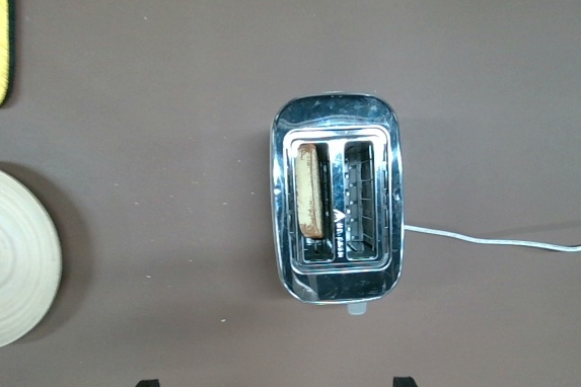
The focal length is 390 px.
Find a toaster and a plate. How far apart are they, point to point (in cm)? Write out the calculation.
Toaster: at (336, 169), depth: about 45.3 cm
Plate: at (18, 243), depth: about 62.2 cm
Gap in the image plane: about 50.1 cm
Depth gap = 62.2 - 45.3 = 16.9 cm
Distance = sqrt(gap in the image plane^2 + depth gap^2) = sqrt(50.1^2 + 16.9^2) = 52.9 cm
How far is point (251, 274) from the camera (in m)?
0.649
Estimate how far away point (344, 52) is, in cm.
60.7
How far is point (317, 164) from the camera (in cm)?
46.2
